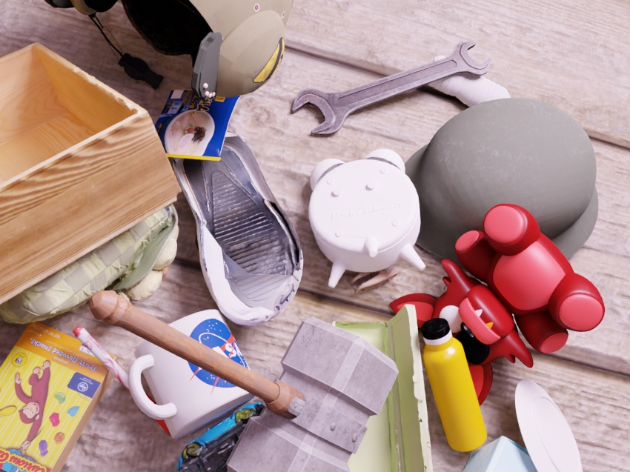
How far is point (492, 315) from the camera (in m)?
0.67
